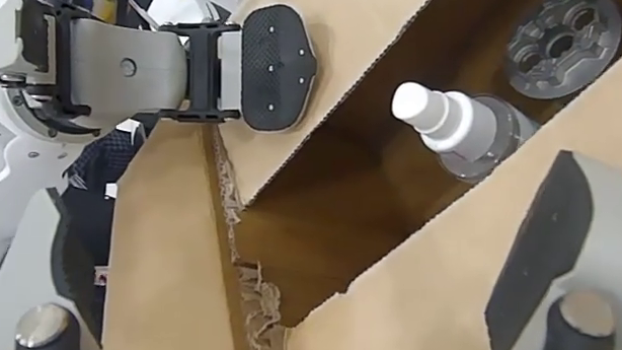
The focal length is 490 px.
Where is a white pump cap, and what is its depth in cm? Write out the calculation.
Location: (454, 123)
Endpoints: (392, 110), (496, 133)
Size in pixels = sqrt((496 - 392)^2 + (133 - 110)^2) = 107 px
True size ≈ 4.3 cm
Distance from the camera = focal length * true size / size in pixels = 490 * 4.3 / 107 = 19.7 cm
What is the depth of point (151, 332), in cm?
24.9
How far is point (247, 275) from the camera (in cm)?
22.3
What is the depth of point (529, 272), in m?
0.087
